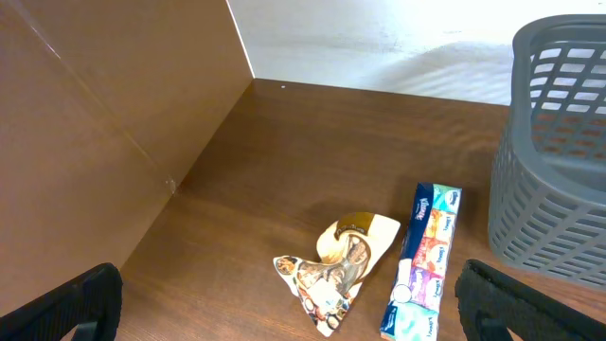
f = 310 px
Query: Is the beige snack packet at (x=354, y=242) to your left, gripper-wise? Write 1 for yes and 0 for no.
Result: 0
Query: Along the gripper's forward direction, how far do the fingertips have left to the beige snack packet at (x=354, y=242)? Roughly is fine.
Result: 34cm
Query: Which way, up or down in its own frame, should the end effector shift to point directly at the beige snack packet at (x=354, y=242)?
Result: down
